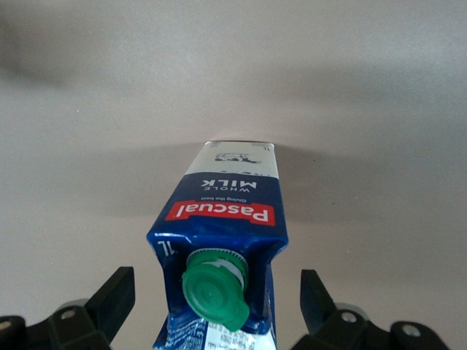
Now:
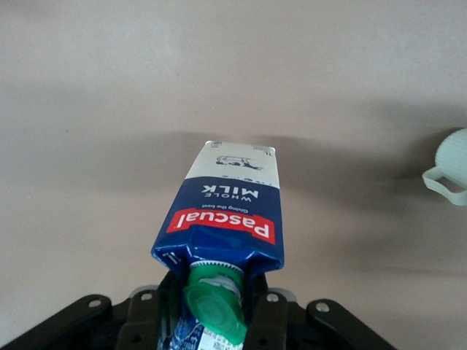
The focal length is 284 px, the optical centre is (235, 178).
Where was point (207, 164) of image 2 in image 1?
moved
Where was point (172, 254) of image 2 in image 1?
moved
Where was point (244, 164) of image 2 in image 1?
moved
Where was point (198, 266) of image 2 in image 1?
moved
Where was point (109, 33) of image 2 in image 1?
[228, 112]
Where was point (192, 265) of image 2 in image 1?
moved
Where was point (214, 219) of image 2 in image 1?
moved
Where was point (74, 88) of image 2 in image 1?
[172, 178]
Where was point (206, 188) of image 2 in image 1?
moved
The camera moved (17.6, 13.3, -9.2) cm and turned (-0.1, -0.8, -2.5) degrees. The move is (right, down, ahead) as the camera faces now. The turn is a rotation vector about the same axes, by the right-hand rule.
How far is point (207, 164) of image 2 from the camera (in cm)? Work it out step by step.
Same point in image 1: it moved, so can't triangulate
Depth: about 22.1 cm
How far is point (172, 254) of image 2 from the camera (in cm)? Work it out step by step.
Same point in image 1: it moved, so can't triangulate
Depth: about 14.0 cm
